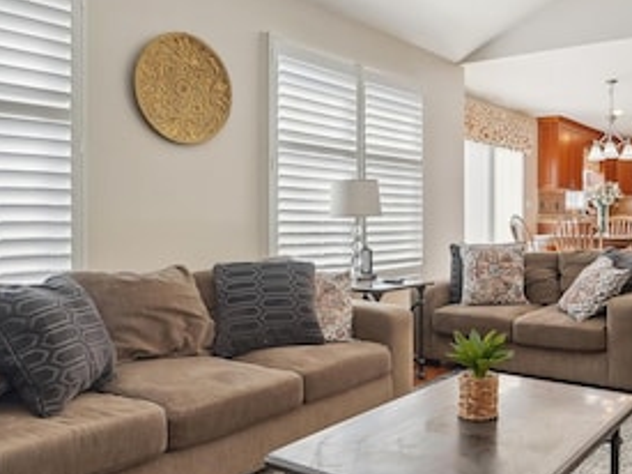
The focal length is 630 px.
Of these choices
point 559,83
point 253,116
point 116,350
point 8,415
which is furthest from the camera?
point 559,83

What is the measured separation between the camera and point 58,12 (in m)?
3.23

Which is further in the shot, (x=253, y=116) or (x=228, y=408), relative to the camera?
(x=253, y=116)

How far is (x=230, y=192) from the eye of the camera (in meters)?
3.96

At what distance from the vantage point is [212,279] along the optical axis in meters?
3.45

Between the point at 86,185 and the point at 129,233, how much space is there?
0.33 m

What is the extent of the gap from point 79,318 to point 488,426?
1604 mm

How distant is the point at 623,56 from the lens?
16.4 ft

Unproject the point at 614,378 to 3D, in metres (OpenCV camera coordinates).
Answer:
(1.79, 0.85, 3.55)

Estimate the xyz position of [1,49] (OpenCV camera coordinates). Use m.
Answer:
(-1.31, -0.82, 3.06)

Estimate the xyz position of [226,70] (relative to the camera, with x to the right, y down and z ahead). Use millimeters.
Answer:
(-486, -985, 3881)

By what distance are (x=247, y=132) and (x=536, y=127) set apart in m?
5.38

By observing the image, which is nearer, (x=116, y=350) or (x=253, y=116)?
(x=116, y=350)

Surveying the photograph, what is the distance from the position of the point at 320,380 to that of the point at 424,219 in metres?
2.62

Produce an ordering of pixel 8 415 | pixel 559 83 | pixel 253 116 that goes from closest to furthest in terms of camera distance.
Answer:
pixel 8 415 < pixel 253 116 < pixel 559 83

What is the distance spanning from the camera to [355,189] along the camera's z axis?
4015mm

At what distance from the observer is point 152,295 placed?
3172 mm

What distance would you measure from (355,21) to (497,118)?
3080 mm

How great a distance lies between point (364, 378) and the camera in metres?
3.19

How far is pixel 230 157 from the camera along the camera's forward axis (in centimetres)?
395

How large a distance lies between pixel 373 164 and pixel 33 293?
2779mm

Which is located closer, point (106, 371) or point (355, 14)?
point (106, 371)

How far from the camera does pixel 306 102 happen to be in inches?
170
